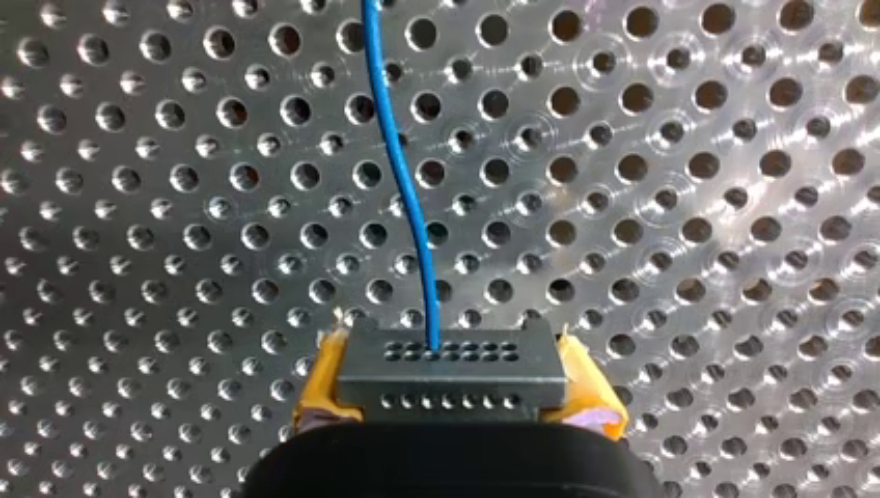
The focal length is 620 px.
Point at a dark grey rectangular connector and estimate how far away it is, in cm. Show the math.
Pixel: (492, 376)
Edges: (341, 370), (563, 370)
Size in pixels = 563 - 341 = 222 px
Real size ≈ 4.1 cm
Distance = focal length * real size / size in pixels = 620 * 4.1 / 222 = 11.5 cm
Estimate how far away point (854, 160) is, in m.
0.179
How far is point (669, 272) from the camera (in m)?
0.198
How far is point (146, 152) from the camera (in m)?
0.202
